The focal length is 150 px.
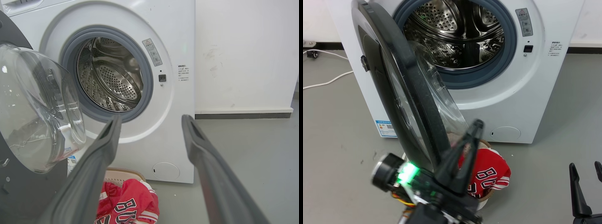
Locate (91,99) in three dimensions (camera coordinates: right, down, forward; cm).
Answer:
(-24.9, -5.4, 66.1)

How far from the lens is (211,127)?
1061 mm

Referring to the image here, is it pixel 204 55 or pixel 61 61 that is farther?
pixel 204 55

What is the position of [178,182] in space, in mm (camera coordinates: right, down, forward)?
(123, 304, 662)

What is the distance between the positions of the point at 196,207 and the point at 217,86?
74.9 cm

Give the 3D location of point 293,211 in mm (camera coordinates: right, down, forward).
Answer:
(515, 357, 522)

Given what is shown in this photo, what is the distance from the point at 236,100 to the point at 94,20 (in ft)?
3.23

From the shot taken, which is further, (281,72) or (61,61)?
(281,72)

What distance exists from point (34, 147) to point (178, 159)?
1.554 ft

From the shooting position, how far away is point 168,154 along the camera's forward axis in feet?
1.95

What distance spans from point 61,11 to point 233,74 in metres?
0.96

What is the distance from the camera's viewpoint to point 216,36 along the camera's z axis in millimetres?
900

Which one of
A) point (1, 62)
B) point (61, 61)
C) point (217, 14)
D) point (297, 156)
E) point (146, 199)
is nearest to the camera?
point (1, 62)

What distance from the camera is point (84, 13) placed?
43.6cm

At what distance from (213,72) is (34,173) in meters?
1.02

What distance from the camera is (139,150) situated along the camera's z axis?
2.015 feet

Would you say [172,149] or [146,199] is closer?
[146,199]

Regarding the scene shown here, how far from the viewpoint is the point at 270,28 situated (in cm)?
82.3

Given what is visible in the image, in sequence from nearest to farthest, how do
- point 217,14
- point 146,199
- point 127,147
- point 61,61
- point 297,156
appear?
1. point 146,199
2. point 61,61
3. point 127,147
4. point 297,156
5. point 217,14

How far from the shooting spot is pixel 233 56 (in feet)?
3.05

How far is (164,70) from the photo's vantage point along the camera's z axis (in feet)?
1.53

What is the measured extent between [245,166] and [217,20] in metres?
0.80

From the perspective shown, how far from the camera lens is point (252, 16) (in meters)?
0.82
